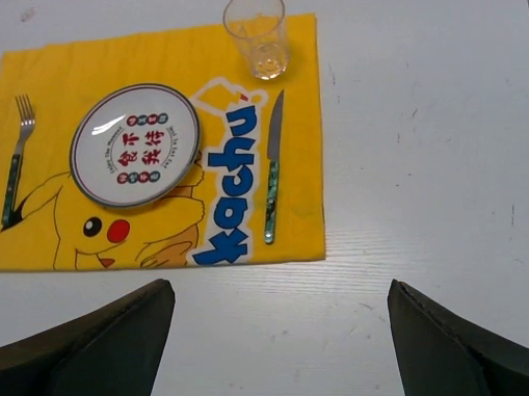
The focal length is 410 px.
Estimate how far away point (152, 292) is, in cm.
12.8
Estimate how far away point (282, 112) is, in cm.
57.8
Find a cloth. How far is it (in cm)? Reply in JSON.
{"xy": [175, 232], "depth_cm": 54.9}
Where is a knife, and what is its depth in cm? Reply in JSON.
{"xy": [276, 115], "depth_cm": 57.7}
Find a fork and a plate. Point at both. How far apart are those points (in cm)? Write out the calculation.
Fork: pixel (27, 114), depth ≈ 64.9 cm
Plate: pixel (135, 143), depth ≈ 59.7 cm
Difference across the image ≈ 20.6 cm
Depth difference = 64.9 − 59.7 = 5.2 cm
Distance = √(difference across the image² + depth difference²) = √(20.6² + 5.2²) = 21.2 cm
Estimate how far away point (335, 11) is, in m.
0.617
